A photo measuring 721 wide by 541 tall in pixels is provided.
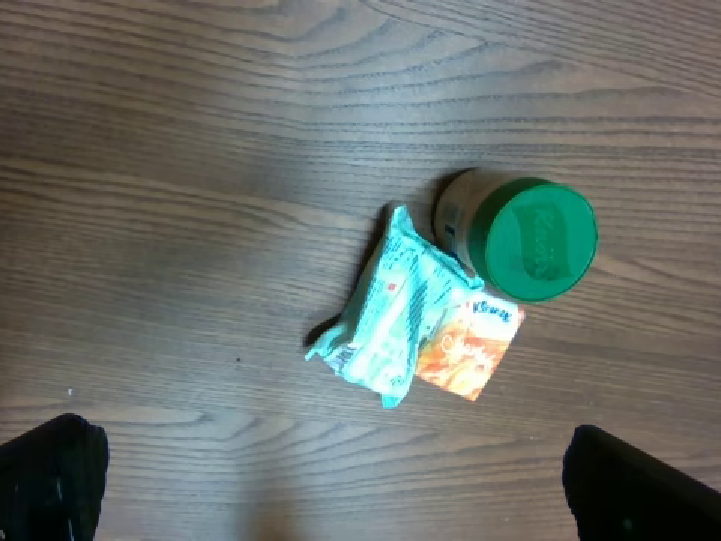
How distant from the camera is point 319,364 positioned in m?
0.355

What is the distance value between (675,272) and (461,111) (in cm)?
21.6

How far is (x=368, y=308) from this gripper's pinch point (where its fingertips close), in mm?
220

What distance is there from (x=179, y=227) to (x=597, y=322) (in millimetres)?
318

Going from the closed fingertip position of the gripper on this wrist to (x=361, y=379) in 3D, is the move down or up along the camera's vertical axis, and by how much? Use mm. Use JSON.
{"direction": "down", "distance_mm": 41}

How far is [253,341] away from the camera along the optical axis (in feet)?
1.118

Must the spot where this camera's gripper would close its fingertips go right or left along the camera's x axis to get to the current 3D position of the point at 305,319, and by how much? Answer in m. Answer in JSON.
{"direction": "left", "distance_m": 0.033}

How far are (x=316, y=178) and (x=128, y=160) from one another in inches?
4.59

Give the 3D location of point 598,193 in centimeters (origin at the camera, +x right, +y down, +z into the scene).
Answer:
(16.9, -5.5, 35.5)

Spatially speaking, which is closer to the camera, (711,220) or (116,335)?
(116,335)

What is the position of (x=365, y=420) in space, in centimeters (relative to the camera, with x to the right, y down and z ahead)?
(0.3, 11.5, 37.6)

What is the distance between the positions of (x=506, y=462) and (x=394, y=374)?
15.0cm

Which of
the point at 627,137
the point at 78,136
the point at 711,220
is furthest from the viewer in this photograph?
the point at 711,220

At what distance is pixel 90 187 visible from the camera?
11.49 inches

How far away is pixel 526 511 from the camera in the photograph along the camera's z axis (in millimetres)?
433

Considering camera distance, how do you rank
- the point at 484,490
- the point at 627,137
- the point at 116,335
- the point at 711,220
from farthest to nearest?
the point at 484,490
the point at 711,220
the point at 627,137
the point at 116,335

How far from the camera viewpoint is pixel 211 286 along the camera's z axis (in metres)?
0.324

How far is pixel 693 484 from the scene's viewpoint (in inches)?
2.84

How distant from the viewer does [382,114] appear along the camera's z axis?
31.2 centimetres

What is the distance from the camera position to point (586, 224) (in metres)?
0.265

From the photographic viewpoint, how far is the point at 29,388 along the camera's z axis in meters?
0.321

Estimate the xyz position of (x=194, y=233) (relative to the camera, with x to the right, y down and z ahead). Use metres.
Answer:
(-0.108, -0.024, 0.312)

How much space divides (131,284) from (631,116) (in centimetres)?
35.7

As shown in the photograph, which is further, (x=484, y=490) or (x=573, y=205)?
(x=484, y=490)

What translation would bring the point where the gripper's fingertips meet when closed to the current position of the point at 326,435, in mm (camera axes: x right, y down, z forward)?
(-20, 93, 279)

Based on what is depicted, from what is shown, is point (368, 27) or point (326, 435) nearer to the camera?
point (368, 27)

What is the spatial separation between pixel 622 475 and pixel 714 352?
0.420 metres
